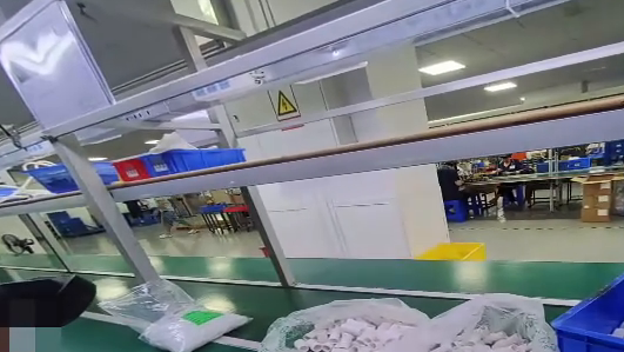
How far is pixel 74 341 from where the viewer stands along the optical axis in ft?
4.016

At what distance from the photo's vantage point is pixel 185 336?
1.012 m

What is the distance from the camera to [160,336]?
103.1 centimetres

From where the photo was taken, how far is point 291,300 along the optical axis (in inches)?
61.83

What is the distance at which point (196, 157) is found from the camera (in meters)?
0.992

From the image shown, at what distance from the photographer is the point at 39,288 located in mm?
444
